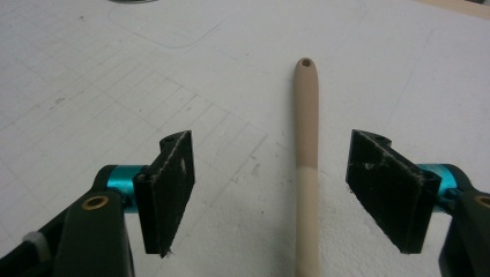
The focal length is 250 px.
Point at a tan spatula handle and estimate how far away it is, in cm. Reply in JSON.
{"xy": [305, 72], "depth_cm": 22.8}
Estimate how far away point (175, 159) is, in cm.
8.3
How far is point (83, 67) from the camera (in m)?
0.263
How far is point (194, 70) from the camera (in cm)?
25.2
